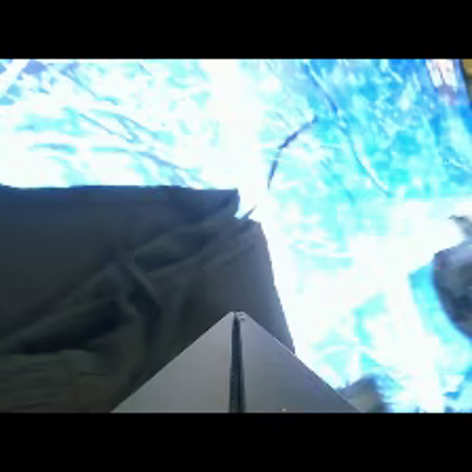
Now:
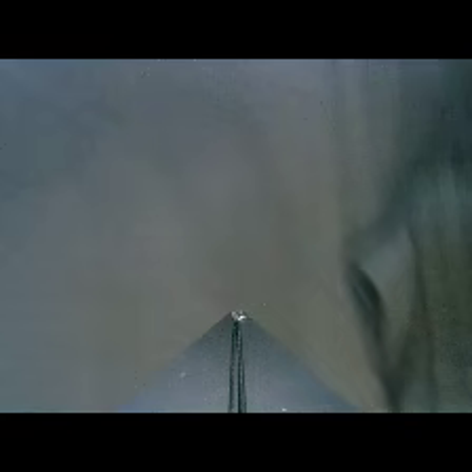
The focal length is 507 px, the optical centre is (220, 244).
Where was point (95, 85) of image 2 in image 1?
[149, 251]
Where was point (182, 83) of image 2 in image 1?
[199, 255]
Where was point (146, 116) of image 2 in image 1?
[176, 273]
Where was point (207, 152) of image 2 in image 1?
[210, 299]
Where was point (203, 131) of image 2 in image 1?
[208, 286]
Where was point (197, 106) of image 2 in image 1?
[206, 270]
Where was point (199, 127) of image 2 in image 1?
[206, 283]
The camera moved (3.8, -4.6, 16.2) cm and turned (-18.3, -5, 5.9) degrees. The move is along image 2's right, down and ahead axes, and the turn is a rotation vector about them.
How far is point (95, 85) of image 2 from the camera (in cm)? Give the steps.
Same point in image 1: (149, 251)
Lens distortion: small
Without the rotation = (149, 251) rotated by (18.3, 5, -5.9) degrees = (184, 90)
Disparity in x = 184 - 95 = 89 px
Pixels from centre = 184 - 220 = -36 px
Depth = (focal length · move right - pixels from centre · move ahead) / disparity = (507 · 3.8 - (-36) · 16.2) / 89 = (1926.6 - (-583.2)) / 89 = 2509.8 / 89 = 28.2 cm
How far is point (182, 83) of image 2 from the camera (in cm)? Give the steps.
Same point in image 1: (199, 255)
Lens distortion: small
Without the rotation = (199, 255) rotated by (18.3, 5, -5.9) degrees = (236, 89)
Disparity in x = 236 - 182 = 54 px
Pixels from centre = 236 - 220 = 16 px
Depth = (focal length · move right - pixels from centre · move ahead) / disparity = (507 · 3.8 - 16 · 16.2) / 54 = (1926.6 - 259.2) / 54 = 1667.4 / 54 = 30.9 cm
